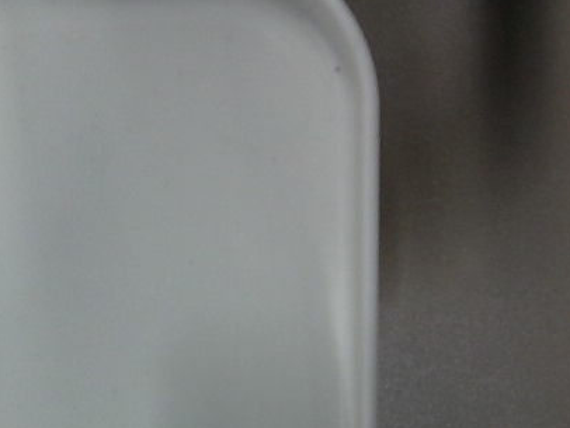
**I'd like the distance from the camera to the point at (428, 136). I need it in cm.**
The distance between the lens and the point at (428, 136) is 18.9 cm.

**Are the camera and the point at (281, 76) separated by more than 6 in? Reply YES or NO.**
YES

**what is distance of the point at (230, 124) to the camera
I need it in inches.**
In this image, the depth of the point at (230, 124) is roughly 7.4 in.

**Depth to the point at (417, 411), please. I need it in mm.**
Along the camera's viewing axis, the point at (417, 411) is 207 mm out.

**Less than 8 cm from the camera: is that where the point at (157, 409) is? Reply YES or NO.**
NO

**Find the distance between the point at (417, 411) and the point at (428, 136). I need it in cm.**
The real-world distance between the point at (417, 411) and the point at (428, 136) is approximately 8.7 cm.

